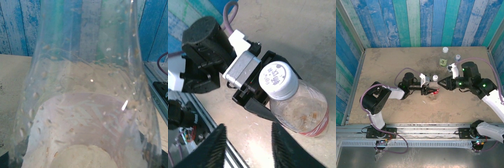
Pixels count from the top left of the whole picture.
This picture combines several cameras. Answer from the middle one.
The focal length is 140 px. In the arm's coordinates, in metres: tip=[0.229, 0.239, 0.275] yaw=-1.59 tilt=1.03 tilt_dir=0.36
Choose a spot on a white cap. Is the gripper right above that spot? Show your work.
White cap: pixel (278, 80)
Where the gripper would land: (314, 142)
Error right in the picture ≈ 0.021 m, after correcting for the viewing angle (in raw pixels, the point is left of the landing spot)
Error up in the picture ≈ 0.037 m
Picture right, in the arm's axes = (cos(yaw), sin(yaw)) = (cos(-1.59), sin(-1.59)) = (-0.019, -1.000)
Picture up, in the arm's axes = (-sin(yaw), cos(yaw)) = (1.000, -0.019)
Move = error right * picture right + error up * picture up = 0.021 * (-0.019, -1.000) + 0.037 * (1.000, -0.019) = (0.037, -0.022) m
New position = tip + move = (0.229, 0.239) + (0.037, -0.022) = (0.266, 0.217) m
Length of the move = sqrt(0.037^2 + (-0.022)^2) = 0.043 m
Lined up (within 0.02 m)? 0.043 >= 0.02, so no
